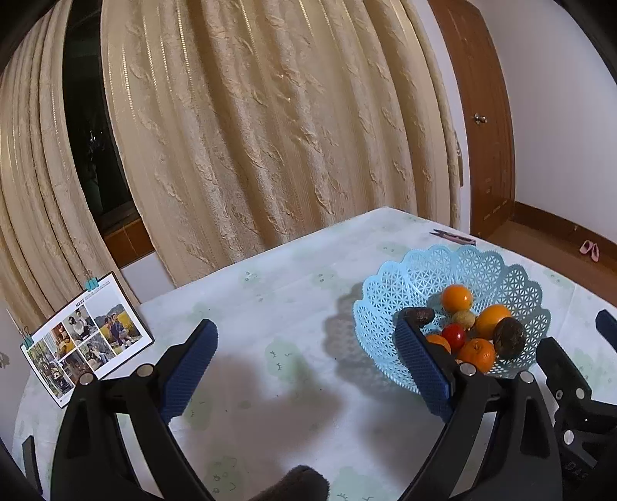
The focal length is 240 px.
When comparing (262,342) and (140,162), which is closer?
(262,342)

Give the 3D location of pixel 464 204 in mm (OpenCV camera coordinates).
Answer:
(977, -310, 1209)

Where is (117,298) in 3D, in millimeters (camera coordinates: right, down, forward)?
(-320, 74, 304)

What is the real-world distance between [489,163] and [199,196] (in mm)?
1809

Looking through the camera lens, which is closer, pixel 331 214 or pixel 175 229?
pixel 175 229

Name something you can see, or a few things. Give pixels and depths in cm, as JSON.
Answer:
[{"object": "pale printed tablecloth", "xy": [270, 301], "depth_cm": 36.7}, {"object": "red fruit", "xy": [453, 336], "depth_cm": 19.0}]

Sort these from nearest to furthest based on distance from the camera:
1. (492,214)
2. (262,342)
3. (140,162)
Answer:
(262,342) → (140,162) → (492,214)

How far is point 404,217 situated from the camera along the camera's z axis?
19.91 inches

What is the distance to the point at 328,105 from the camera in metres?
0.669

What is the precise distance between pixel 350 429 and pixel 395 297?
165 mm

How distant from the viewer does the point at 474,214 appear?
1309mm

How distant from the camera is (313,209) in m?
0.716

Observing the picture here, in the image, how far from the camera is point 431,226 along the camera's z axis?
0.443 meters

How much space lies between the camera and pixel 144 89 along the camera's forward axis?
16.21 inches

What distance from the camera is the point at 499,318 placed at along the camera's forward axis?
0.563 ft

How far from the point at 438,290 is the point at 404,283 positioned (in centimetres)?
4.9

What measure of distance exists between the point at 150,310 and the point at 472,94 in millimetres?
1873

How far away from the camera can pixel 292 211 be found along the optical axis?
2.467 feet
